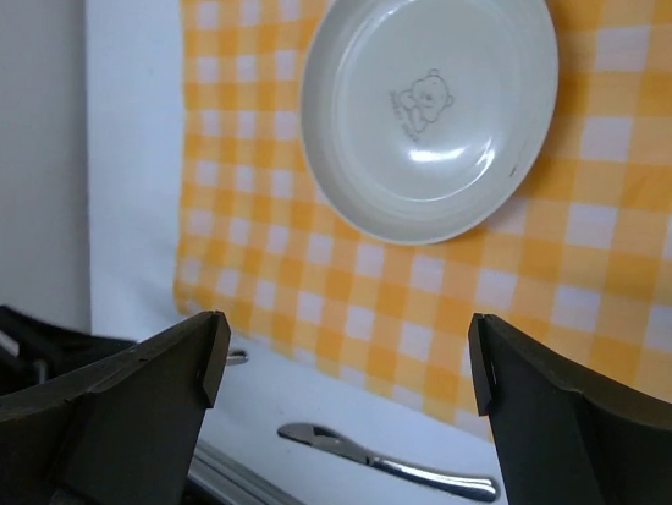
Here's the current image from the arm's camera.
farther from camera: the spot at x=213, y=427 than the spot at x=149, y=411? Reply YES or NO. YES
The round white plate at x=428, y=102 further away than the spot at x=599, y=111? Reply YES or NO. YES
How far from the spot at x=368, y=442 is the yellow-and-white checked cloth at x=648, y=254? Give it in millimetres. ~262 mm
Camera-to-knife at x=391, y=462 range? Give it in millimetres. ~386 mm
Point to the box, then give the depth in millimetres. Not visible
